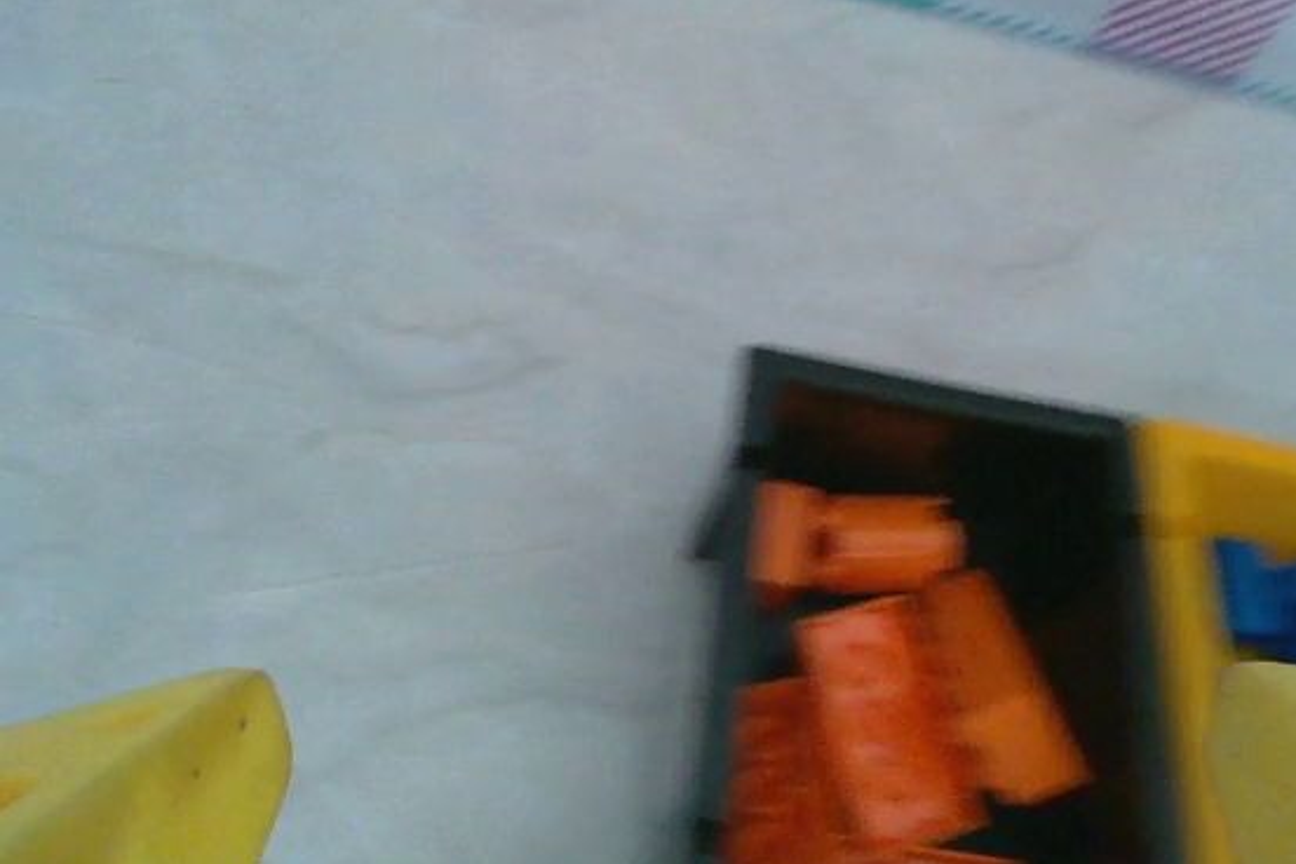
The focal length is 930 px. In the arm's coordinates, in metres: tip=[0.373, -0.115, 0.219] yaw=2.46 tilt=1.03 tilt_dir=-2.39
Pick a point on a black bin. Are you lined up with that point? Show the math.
Black bin: at (717, 743)
Where the gripper would land, going straight down: (581, 862)
Offset right in the image ~ 0.023 m
Offset up in the image ~ 0.018 m
Image right, in the arm's axes = (cos(yaw), sin(yaw)) = (cos(2.46), sin(2.46)) = (-0.777, 0.630)
Image up, in the arm's axes = (-sin(yaw), cos(yaw)) = (-0.630, -0.777)
Move = offset right * image right + offset up * image up = 0.023 * (-0.777, 0.630) + 0.018 * (-0.630, -0.777) = (-0.029, 0.001) m
New position = tip + move = (0.373, -0.115) + (-0.029, 0.001) = (0.344, -0.114) m
Length of the move = sqrt((-0.029)**2 + 0.001**2) = 0.029 m
Lined up (within 0.02 m)? 0.029 >= 0.02, so no
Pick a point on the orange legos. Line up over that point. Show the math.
Orange legos: at (905, 707)
Where the gripper would land, going straight down: (581, 862)
Offset right in the image ~ 0.086 m
Offset up in the image ~ 0.037 m
Image right, in the arm's axes = (cos(yaw), sin(yaw)) = (cos(2.46), sin(2.46)) = (-0.777, 0.630)
Image up, in the arm's axes = (-sin(yaw), cos(yaw)) = (-0.630, -0.777)
Move = offset right * image right + offset up * image up = 0.086 * (-0.777, 0.630) + 0.037 * (-0.630, -0.777) = (-0.090, 0.025) m
New position = tip + move = (0.373, -0.115) + (-0.090, 0.025) = (0.283, -0.090) m
Length of the move = sqrt((-0.090)**2 + 0.025**2) = 0.093 m
Lined up to begin with (within 0.02 m)? 0.093 >= 0.02, so no
